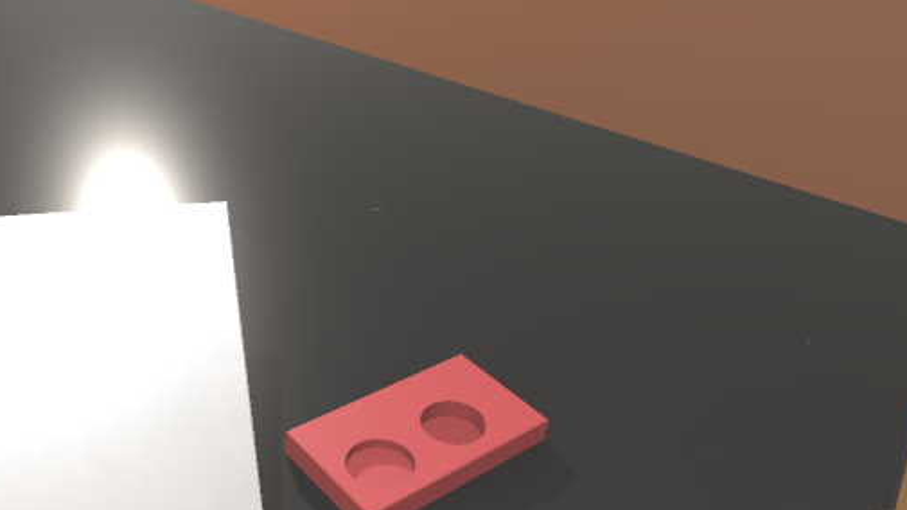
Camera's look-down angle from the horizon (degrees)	30°
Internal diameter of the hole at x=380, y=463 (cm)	2.4 cm
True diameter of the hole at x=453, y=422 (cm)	2.4 cm
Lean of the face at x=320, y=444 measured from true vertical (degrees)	90°
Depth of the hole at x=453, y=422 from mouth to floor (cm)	0.8 cm
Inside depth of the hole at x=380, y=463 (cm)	0.4 cm
